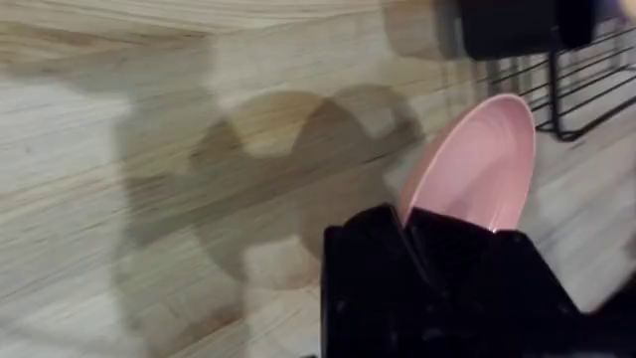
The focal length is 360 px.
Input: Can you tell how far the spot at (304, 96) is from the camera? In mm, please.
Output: 319 millimeters
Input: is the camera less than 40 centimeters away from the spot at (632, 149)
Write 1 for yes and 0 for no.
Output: 0
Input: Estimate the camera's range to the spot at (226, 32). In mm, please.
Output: 278 millimeters
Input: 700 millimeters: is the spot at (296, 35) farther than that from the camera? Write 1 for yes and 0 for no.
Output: 0
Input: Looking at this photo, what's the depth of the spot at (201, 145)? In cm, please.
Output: 28.0 centimeters
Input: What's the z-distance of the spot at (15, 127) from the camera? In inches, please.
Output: 8.8 inches
